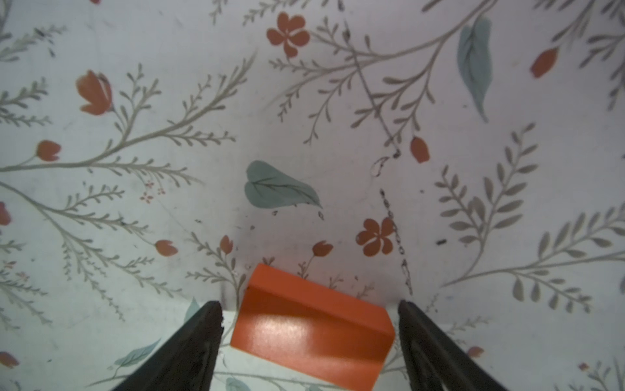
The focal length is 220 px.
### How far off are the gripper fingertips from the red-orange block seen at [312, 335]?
1 centimeter in a straight line.

